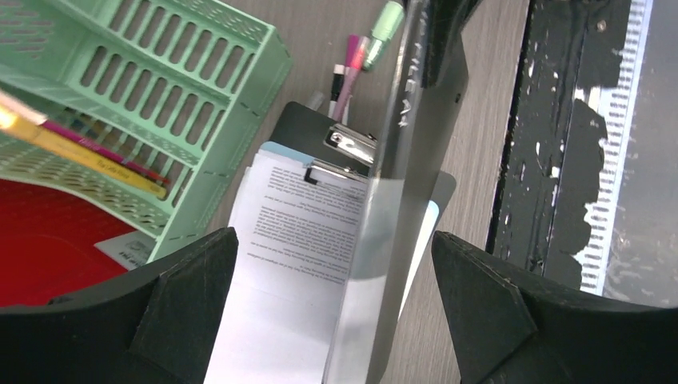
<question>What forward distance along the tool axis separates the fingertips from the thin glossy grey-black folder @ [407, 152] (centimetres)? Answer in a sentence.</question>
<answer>The gripper's remaining advance to be level with the thin glossy grey-black folder @ [407, 152] is 1.8 centimetres.</answer>
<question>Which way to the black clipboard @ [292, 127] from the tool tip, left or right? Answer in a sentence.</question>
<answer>For alignment with the black clipboard @ [292, 127], the direction of travel is left.</answer>
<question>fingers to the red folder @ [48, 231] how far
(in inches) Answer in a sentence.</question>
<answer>The distance from the fingertips to the red folder @ [48, 231] is 13.4 inches.</answer>
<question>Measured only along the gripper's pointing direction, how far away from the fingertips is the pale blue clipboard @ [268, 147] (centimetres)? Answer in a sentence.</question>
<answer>The axial distance from the jaws to the pale blue clipboard @ [268, 147] is 21.7 centimetres.</answer>
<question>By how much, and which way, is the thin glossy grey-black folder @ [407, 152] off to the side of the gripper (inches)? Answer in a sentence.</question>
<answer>Measured sideways from the fingers, the position of the thin glossy grey-black folder @ [407, 152] is 1.2 inches to the right.</answer>
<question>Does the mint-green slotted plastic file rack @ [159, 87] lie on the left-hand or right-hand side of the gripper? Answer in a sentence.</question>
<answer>Relative to the gripper, the mint-green slotted plastic file rack @ [159, 87] is on the left.</answer>
